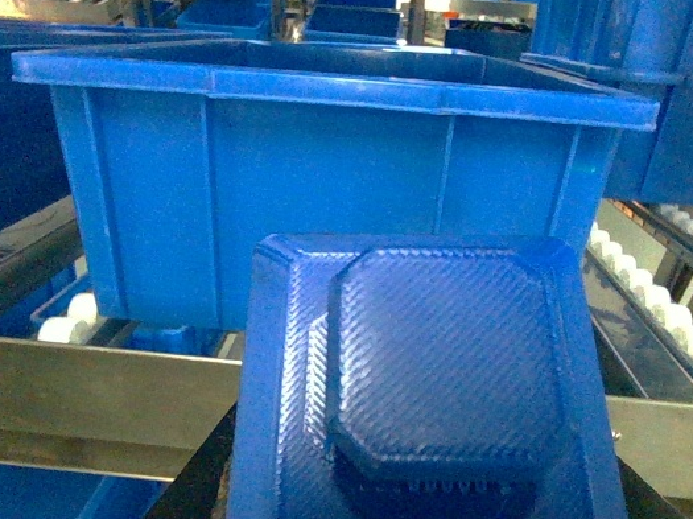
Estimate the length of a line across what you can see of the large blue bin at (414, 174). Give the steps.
Actual span ≈ 30.1 cm
Edge pixels: (75, 193), (608, 164)
Span in the image = √((608 − 75)² + (193 − 164)²) = 534 px
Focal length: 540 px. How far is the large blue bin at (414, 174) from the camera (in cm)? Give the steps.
Depth = focal length × actual span / span in the image = 540 × 30.1 / 534 = 30.4 cm
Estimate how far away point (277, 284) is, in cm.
6.7
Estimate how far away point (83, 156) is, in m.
0.299
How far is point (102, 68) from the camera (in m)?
0.264
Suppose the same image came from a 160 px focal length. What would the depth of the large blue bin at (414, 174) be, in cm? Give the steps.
Depth = focal length × actual span / span in the image = 160 × 30.1 / 534 = 9.0 cm
